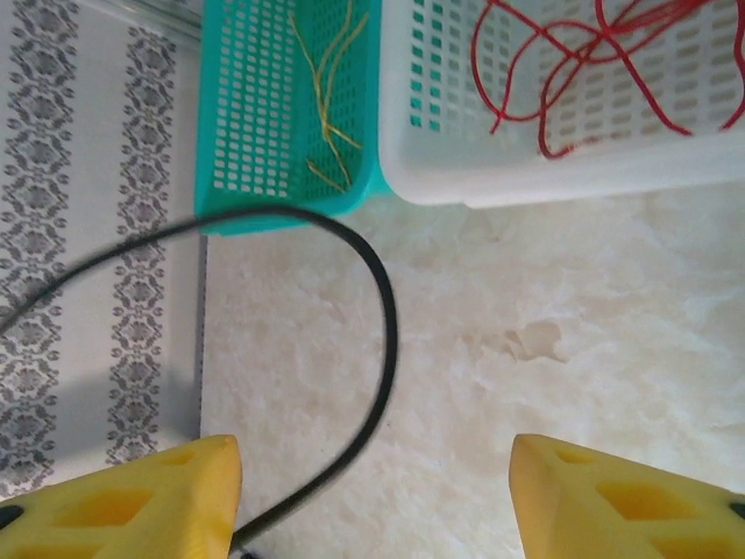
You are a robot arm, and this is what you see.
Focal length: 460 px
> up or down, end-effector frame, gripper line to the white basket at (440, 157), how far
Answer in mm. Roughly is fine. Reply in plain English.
It's 23 millimetres up.
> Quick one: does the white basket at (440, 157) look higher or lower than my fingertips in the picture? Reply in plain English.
In the picture, the white basket at (440, 157) appears higher than the fingertips.
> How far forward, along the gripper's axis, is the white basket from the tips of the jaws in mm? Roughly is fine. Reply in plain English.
204 millimetres from the fingertips.
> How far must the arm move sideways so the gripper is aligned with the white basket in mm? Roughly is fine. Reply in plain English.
That's 40 millimetres to the right.
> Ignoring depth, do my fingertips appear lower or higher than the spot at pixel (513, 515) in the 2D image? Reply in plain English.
The fingertips are higher in the 2D image.
